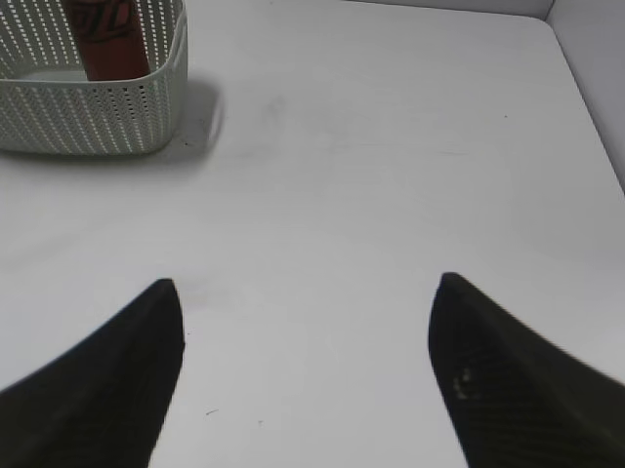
(1) How much is the distance from the basket located at (108, 108) to the can located at (110, 40)?
Solution: roughly 2.2 in
(2) How far does the can located at (110, 40) lie from the point of view of this shot?
Solution: roughly 14.9 in
(3) When you look at this photo, can you tell me which of the two, the surface at (219, 116) or the surface at (135, 56), is positioned farther away from the camera that took it?
Solution: the surface at (219, 116)
(4) Estimate the camera's range to the surface at (565, 315).
Solution: roughly 13.4 in
(5) Please identify which of the surface at (458, 305) and the basket located at (108, 108) is nearest the camera.
Solution: the surface at (458, 305)
(6) What distance is the surface at (399, 153) from the camera at?
Solution: roughly 17.4 in
